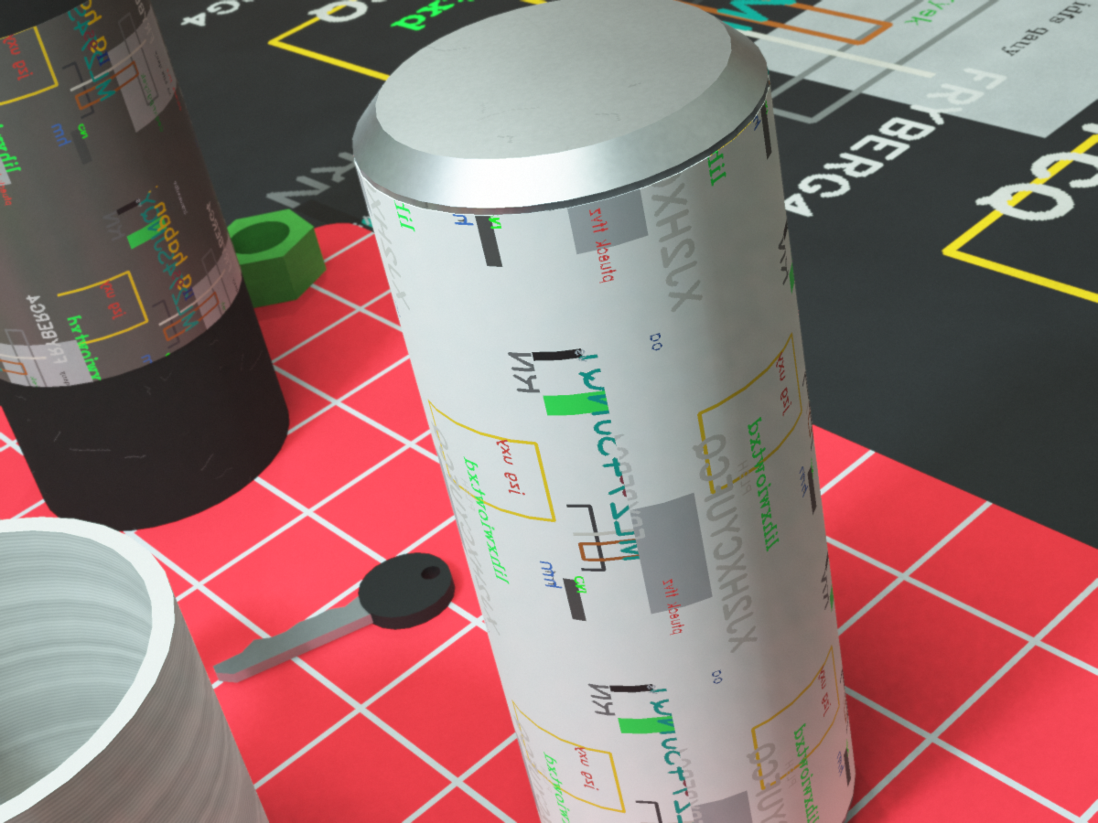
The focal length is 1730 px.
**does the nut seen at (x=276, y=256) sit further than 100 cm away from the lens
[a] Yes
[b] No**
b

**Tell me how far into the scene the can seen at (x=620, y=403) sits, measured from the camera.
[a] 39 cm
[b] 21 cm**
b

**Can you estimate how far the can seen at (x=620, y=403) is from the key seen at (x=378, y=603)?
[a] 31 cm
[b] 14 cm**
b

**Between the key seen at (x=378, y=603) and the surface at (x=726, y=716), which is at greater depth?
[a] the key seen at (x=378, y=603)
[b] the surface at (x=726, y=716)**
a

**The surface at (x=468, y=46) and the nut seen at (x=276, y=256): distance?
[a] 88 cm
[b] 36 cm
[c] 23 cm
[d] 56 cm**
c

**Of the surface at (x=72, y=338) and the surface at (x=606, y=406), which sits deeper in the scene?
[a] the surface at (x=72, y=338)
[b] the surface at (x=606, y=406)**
a

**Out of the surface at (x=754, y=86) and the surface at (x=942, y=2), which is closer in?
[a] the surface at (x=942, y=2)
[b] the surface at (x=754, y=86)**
b

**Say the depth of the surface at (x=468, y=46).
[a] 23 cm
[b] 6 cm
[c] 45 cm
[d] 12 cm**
a

